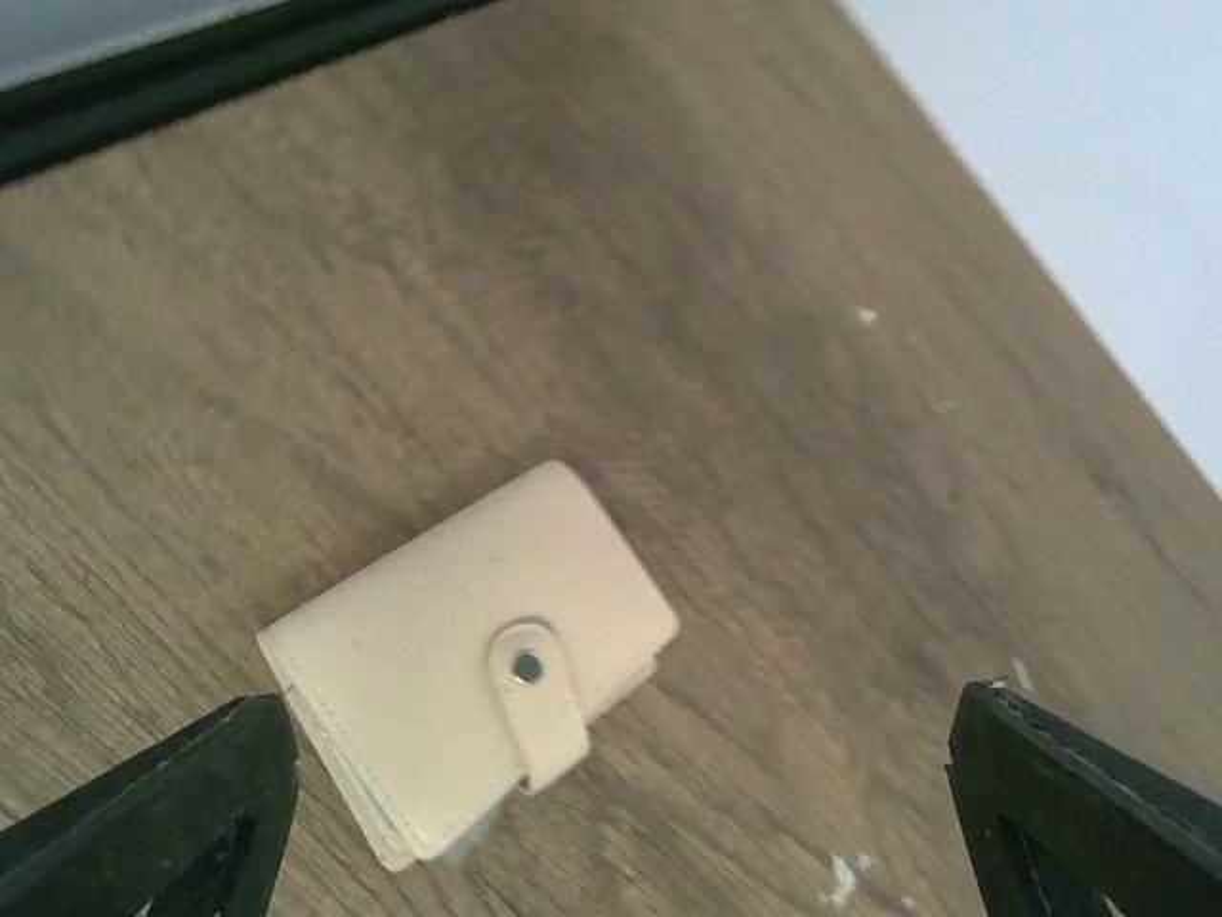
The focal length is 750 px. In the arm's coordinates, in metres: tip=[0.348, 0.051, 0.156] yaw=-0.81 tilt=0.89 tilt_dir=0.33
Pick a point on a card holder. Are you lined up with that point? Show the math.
Card holder: pixel (447, 679)
Spot straight below the gripper: (406, 738)
Gap right in the image: about 0.010 m
Gap up in the image: about 0.016 m
Image right, in the arm's axes = (cos(yaw), sin(yaw)) = (cos(-0.81), sin(-0.81)) = (0.689, -0.724)
Image up, in the arm's axes = (-sin(yaw), cos(yaw)) = (0.724, 0.689)
Move = gap right * image right + gap up * image up = 0.010 * (0.689, -0.724) + 0.016 * (0.724, 0.689) = (0.018, 0.004) m
Goal = tip + move = (0.348, 0.051) + (0.018, 0.004) = (0.366, 0.055) m
Length of the move = sqrt(0.018^2 + 0.004^2) = 0.018 m
Lined up (within 0.02 m)? 0.018 < 0.02, so yes
